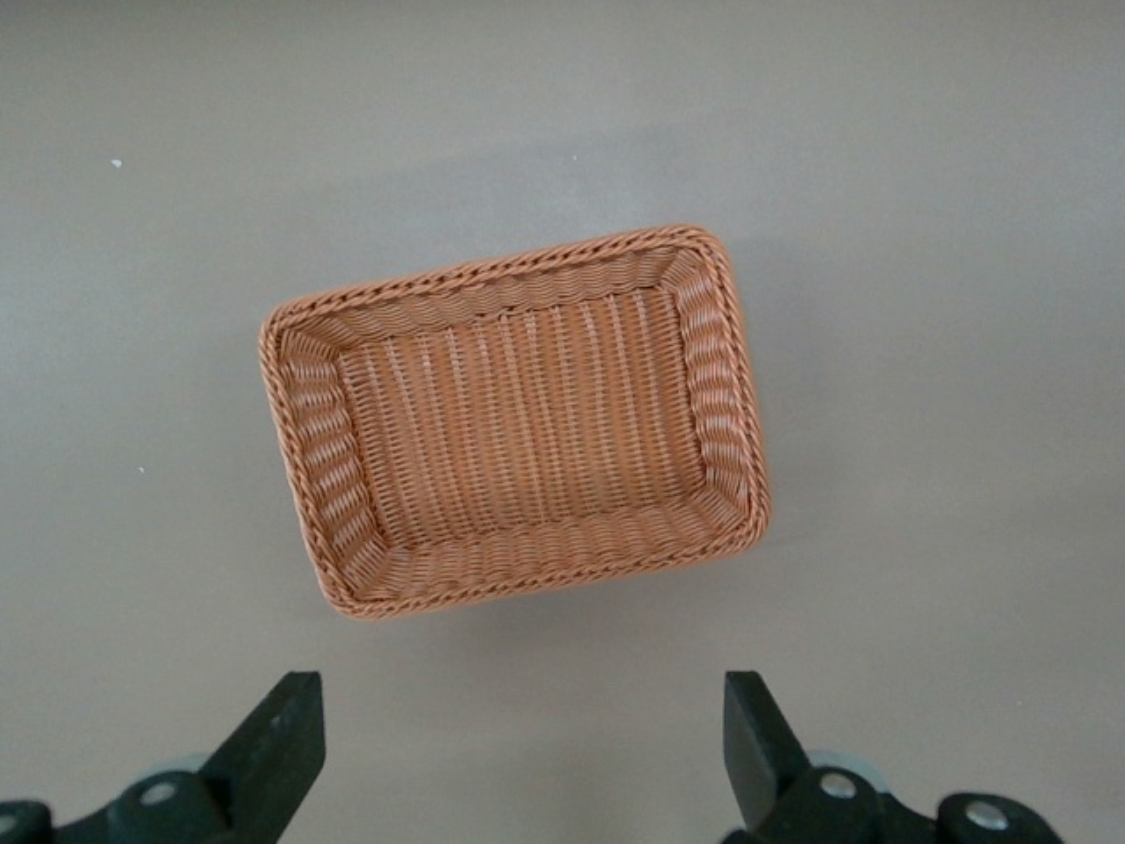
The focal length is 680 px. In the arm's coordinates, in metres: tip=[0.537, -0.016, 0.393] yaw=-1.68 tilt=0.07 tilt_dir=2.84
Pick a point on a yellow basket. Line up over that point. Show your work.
Yellow basket: pixel (533, 421)
Spot straight below the gripper: (561, 432)
Offset right in the image ~ -0.022 m
Offset up in the image ~ 0.010 m
Image right, in the arm's axes = (cos(yaw), sin(yaw)) = (cos(-1.68), sin(-1.68)) = (-0.109, -0.994)
Image up, in the arm's axes = (-sin(yaw), cos(yaw)) = (0.994, -0.109)
Move = offset right * image right + offset up * image up = -0.022 * (-0.109, -0.994) + 0.010 * (0.994, -0.109) = (0.012, 0.021) m
Target = tip + move = (0.537, -0.016) + (0.012, 0.021) = (0.549, 0.005) m
Length of the move = sqrt(0.012**2 + 0.021**2) = 0.024 m
Lined up to begin with (within 0.02 m)? 0.024 >= 0.02, so no
